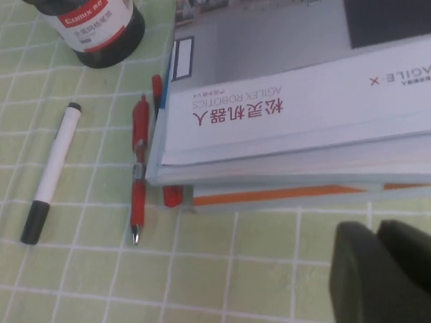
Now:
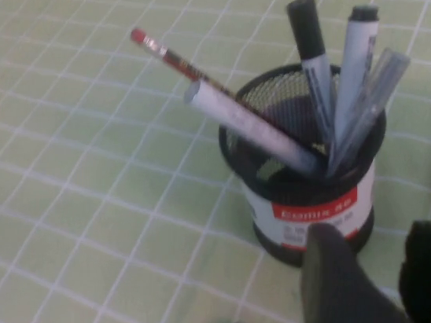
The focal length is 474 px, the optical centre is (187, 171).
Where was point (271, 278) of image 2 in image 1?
[91, 79]
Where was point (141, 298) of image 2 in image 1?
[17, 121]
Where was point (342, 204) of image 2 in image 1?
[97, 4]
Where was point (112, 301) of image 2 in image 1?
[0, 129]
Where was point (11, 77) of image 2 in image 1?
out of view
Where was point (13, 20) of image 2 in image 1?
out of view
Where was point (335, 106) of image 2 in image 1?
out of view
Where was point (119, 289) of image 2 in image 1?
[3, 122]
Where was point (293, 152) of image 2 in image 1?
out of view
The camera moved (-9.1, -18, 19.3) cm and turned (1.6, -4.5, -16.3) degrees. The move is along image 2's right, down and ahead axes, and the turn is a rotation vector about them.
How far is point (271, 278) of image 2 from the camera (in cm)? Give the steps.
In image 1: (91, 79)
Lens distortion: small
Without the rotation = (91, 79) rotated by (-1.6, 4.5, 16.3) degrees = (156, 76)
Shift in y = 76 − 278 = -202 px
Pixels from centre = 76 − 171 = -95 px
Depth = (focal length × move down − pixels from centre × move ahead) ÷ shift = (474 × (-18) − (-95) × 19.3) ÷ (-202) = (-8532 − (-1833.5)) ÷ (-202) = -6698.5 ÷ (-202) = 33.2 cm
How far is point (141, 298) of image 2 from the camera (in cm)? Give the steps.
In image 1: (17, 121)
Lens distortion: small
Without the rotation = (17, 121) rotated by (-1.6, 4.5, 16.3) degrees = (76, 96)
Shift in y = 96 − 298 = -202 px
Pixels from centre = 96 − 171 = -75 px
Depth = (focal length × move down − pixels from centre × move ahead) ÷ shift = (474 × (-18) − (-75) × 19.3) ÷ (-202) = (-8532 − (-1447.5)) ÷ (-202) = -7084.5 ÷ (-202) = 35.1 cm
